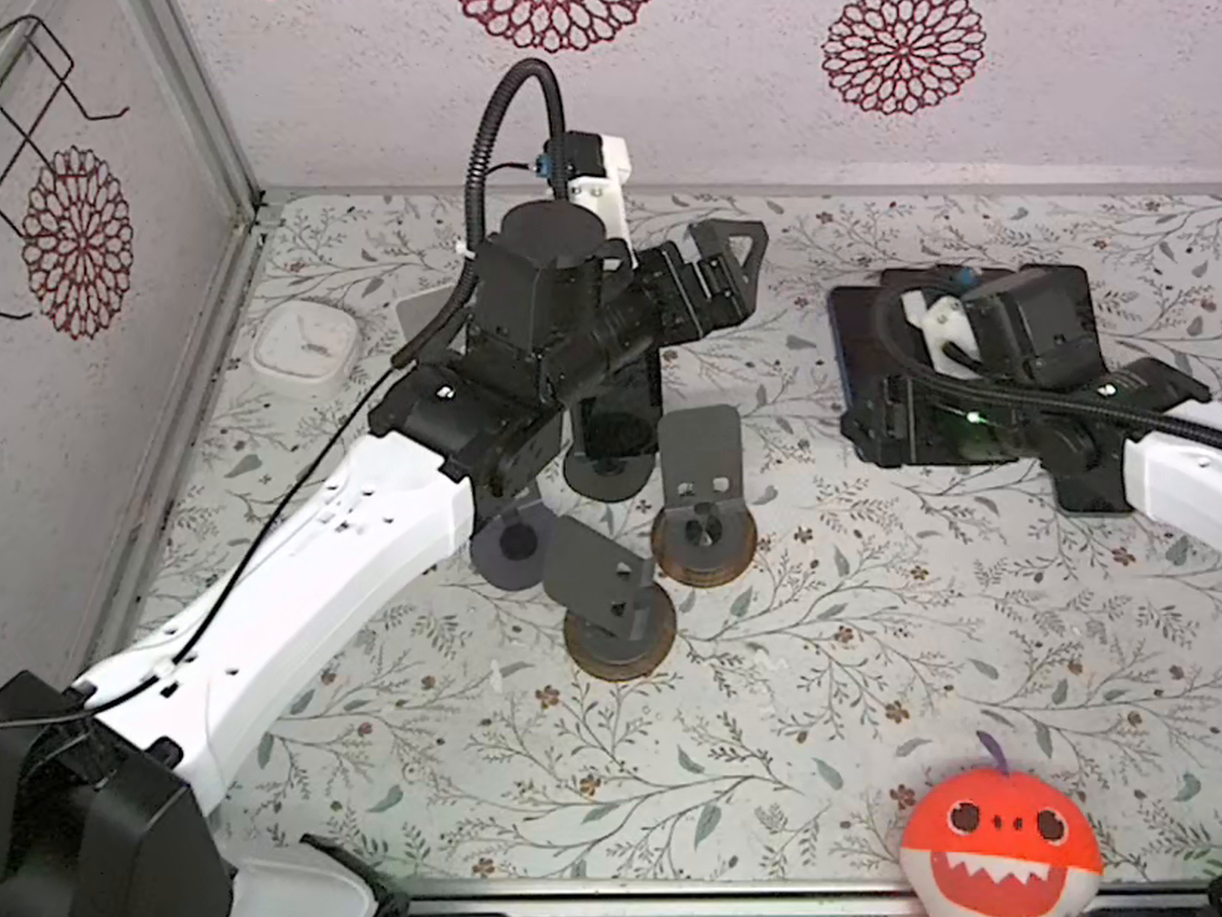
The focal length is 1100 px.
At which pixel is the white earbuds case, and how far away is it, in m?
(304, 337), 1.067 m
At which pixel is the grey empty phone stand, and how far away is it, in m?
(509, 555), 0.956 m
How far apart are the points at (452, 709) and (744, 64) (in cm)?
68.6
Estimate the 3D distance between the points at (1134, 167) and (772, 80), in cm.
44.1
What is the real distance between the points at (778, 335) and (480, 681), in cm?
43.7
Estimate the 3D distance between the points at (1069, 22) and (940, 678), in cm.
65.9
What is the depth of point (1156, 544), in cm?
96.6
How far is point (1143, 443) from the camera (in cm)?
59.5
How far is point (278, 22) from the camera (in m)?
1.11
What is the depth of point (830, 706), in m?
0.88
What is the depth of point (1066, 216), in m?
1.23
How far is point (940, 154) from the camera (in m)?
1.26
